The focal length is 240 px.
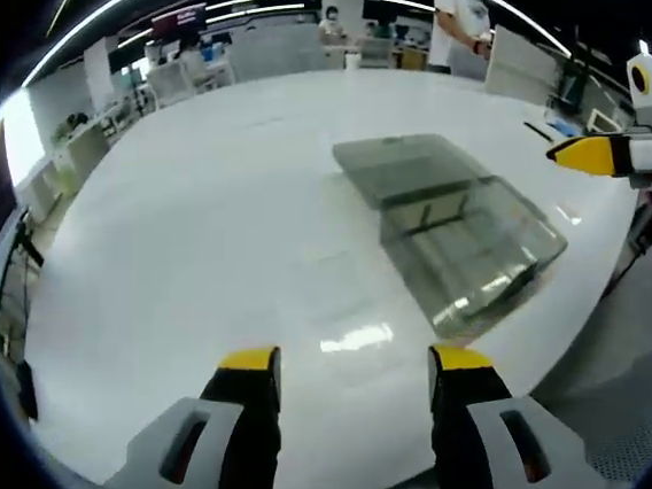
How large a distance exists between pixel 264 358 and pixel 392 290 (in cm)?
12.7

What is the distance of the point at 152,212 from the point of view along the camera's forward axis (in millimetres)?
284

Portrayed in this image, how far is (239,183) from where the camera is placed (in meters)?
0.31

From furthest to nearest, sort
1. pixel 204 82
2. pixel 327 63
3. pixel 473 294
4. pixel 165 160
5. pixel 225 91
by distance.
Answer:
pixel 204 82 → pixel 327 63 → pixel 225 91 → pixel 165 160 → pixel 473 294

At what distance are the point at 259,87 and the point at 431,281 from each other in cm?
86.1

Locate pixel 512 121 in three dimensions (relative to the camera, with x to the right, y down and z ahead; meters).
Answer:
(0.560, -0.384, 0.511)

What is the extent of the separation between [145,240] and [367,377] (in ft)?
0.97

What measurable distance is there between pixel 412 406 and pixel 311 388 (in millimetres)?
70

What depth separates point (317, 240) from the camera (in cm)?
23.3

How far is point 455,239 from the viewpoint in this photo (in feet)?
0.73

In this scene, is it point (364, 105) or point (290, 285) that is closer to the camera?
point (290, 285)

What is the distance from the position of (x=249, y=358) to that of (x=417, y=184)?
0.22m

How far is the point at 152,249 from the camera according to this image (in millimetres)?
238

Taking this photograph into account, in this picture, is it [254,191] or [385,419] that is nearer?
[385,419]

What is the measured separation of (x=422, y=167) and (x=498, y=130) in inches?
15.19

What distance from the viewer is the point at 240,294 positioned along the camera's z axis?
19.8cm

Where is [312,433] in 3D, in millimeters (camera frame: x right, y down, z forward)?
(-12, 123, 124)

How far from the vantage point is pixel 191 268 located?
219 mm

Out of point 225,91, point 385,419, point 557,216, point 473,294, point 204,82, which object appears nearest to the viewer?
point 385,419

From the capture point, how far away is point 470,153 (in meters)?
0.34

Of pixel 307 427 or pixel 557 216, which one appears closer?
pixel 307 427

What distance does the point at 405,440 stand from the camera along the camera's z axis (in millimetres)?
115

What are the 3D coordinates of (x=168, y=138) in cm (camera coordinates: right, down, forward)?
(-40.9, -26.3, 48.1)
